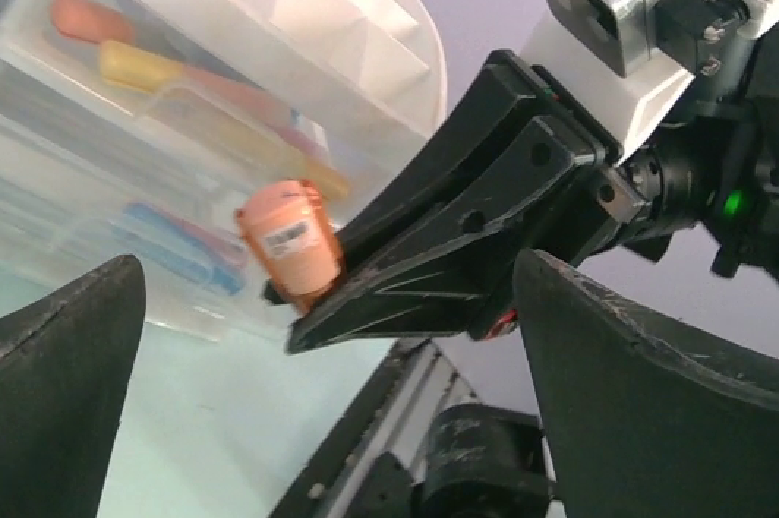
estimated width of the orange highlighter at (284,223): 25 millimetres
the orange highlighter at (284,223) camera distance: 188 millimetres
